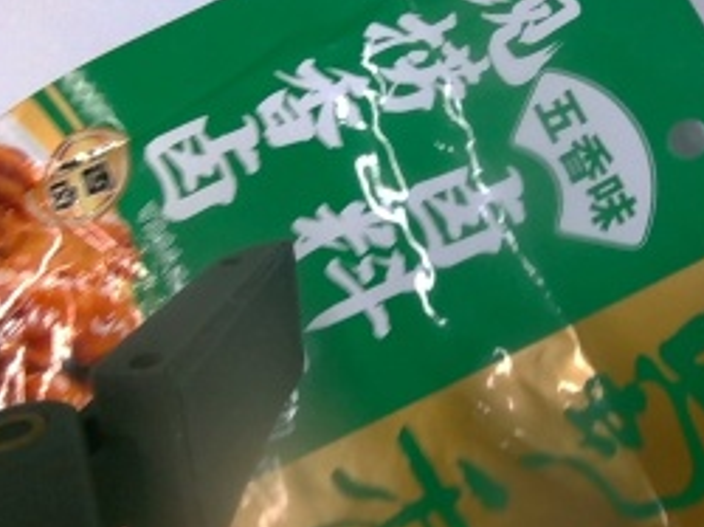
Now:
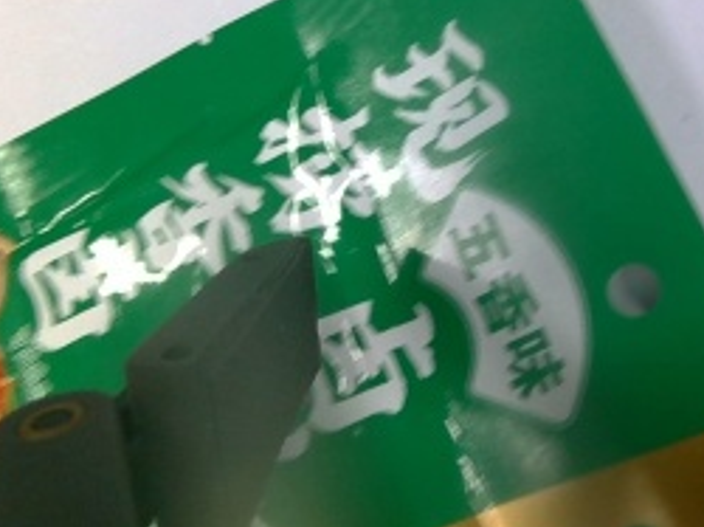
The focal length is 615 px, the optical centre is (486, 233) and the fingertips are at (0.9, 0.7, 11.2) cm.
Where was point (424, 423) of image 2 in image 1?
[519, 258]
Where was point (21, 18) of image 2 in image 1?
out of view
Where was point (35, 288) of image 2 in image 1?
[159, 168]
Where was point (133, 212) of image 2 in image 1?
[250, 100]
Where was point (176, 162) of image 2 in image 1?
[285, 59]
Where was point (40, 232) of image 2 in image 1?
[159, 121]
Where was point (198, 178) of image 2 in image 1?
[309, 71]
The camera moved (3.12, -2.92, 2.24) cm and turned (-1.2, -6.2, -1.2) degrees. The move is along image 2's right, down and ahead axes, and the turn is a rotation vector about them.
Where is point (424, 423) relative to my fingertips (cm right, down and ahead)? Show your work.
Same point in image 1: (519, 258)
Lens distortion: small
Without the rotation = (519, 258) rotated by (1.2, 6.2, 1.2) degrees = (586, 247)
Parallax in y = 247 - 423 = -176 px
Pixels from centre = 247 - 233 = 14 px
Depth = (focal length · move down - pixels from centre · move ahead) / parallax = (615 · (-2.92) - 14 · 2.24) / (-176) = (-1795.8 - 31.36) / (-176) = -1827.16 / (-176) = 10.4 cm
Right of the camera = (x - centre x) · depth / focal length = (424 - 486) · 10.4 / 615 = -1.0 cm
Down from the camera = (y - centre y) · depth / focal length = (423 - 233) · 10.4 / 615 = 3.2 cm
Offset = (right, down, depth) - fingertips = (-1.0, 3.2, 10.4) - (0.9, 0.7, 11.2) = (-1.9, 2.5, -0.8) cm
Between the fingers? no
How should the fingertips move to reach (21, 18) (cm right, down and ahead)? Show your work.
Same point in image 1: out of view, so can't triangulate
Estimated depth ≈ 15.1 cm
Right of the camera ≈ -11.6 cm
Down from the camera ≈ -5.3 cm
Offset = (right, down, depth) - fingertips = (-11.6, -5.3, 15.1) - (0.9, 0.7, 11.2) = (-12.5, -6.0, 3.9) cm
Between the fingers? no
